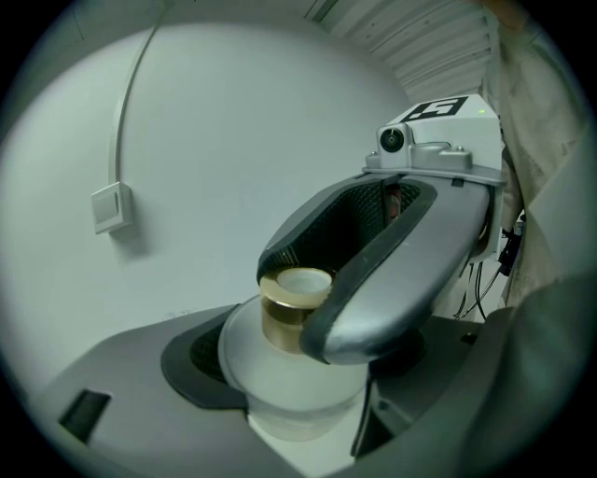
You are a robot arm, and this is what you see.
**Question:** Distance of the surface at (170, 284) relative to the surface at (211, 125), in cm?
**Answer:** 34.1 cm

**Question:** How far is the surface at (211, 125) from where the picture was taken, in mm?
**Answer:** 226 mm

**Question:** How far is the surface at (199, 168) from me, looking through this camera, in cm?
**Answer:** 22.9 cm

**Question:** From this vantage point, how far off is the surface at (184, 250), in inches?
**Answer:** 9.0 in

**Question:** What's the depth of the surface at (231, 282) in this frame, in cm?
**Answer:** 27.3 cm

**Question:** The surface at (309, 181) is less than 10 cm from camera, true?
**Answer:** no

